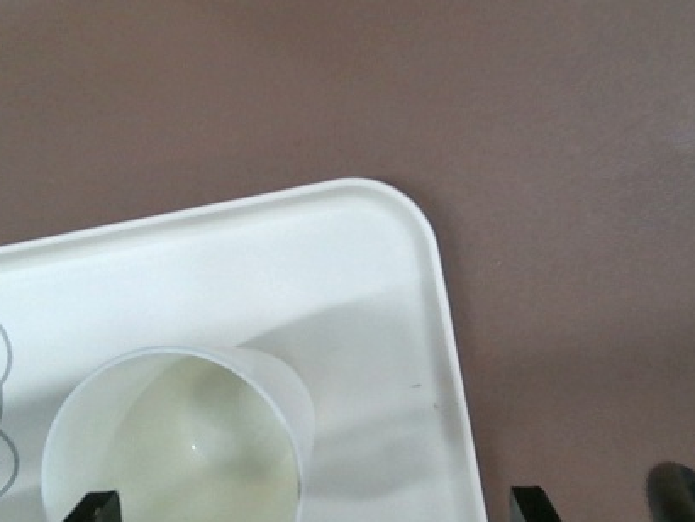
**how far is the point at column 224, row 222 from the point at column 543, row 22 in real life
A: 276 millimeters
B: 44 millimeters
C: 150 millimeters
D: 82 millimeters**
C

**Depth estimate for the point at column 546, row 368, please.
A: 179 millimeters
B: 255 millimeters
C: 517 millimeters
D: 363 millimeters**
B

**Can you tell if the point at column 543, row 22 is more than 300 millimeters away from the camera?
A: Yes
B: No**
B

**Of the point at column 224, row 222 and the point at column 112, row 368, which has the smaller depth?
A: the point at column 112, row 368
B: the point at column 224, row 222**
A

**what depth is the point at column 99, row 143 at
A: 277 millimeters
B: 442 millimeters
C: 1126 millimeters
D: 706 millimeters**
A

